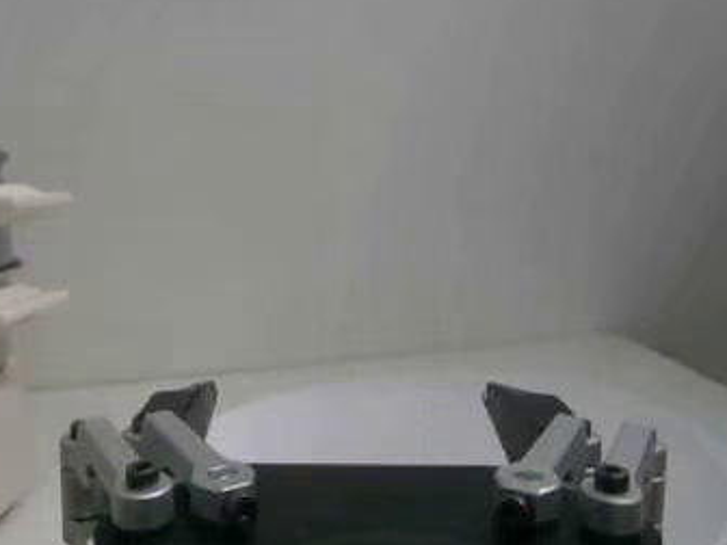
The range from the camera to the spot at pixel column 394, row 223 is 73.4 cm.
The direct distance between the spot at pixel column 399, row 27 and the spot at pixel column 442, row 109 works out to 9.3 cm.
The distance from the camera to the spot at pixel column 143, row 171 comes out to 69.2 cm.
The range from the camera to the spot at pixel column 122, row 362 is 72.0 cm.
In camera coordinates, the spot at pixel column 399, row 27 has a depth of 70.2 cm.
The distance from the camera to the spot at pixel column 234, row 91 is 69.0 cm.
